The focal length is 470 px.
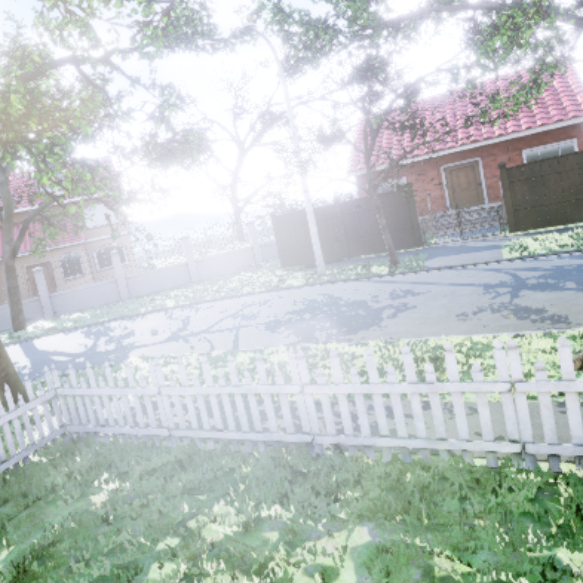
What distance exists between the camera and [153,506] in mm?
4648

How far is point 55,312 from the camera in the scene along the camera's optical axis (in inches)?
856

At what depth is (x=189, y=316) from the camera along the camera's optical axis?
51.7ft

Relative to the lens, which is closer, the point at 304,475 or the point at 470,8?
the point at 304,475

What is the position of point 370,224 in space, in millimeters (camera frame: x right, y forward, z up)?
(3094, 20212, 2828)

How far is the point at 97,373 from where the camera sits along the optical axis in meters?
10.6

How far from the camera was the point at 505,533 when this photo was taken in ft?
12.4

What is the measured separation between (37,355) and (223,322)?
6153 millimetres

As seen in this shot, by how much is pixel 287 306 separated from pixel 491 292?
216 inches

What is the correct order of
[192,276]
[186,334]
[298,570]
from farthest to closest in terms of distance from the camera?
[192,276], [186,334], [298,570]

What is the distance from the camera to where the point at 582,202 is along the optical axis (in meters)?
17.6

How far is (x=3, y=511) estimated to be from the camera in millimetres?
5164

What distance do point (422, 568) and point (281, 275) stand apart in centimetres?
1742

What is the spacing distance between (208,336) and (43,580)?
28.7 feet

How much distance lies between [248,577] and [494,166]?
23.2 metres

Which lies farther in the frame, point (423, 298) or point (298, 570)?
point (423, 298)

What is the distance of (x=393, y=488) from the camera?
4.65 m

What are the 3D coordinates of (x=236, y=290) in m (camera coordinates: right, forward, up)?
(-2.25, 18.34, 0.10)

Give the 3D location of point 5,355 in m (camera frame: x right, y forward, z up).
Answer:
(-5.86, 9.03, -1.30)

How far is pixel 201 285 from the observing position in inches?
891

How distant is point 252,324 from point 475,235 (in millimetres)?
10494

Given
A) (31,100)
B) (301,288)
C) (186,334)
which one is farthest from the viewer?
(301,288)
